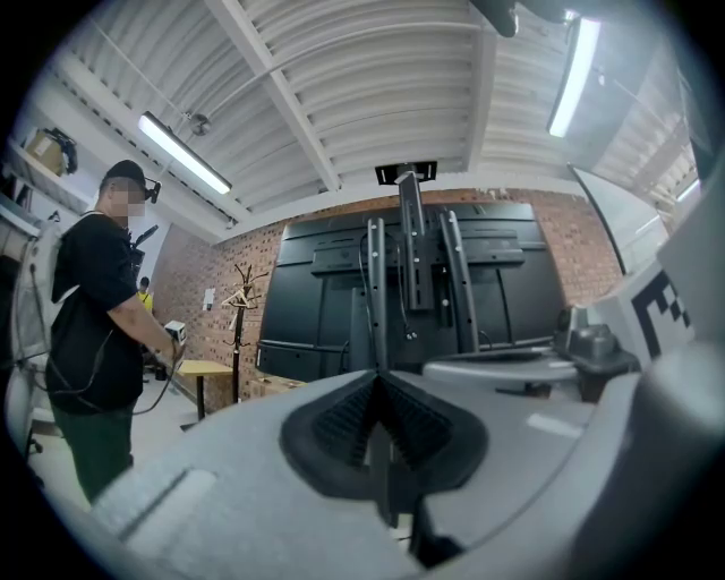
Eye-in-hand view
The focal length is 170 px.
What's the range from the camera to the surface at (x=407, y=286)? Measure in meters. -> 0.43 m
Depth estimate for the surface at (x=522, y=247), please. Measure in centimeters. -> 46 cm
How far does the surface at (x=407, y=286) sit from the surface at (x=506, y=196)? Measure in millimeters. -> 1588 mm
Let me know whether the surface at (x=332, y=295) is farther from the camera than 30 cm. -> yes
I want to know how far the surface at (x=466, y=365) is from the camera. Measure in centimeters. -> 10 cm
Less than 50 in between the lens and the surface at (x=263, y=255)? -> no
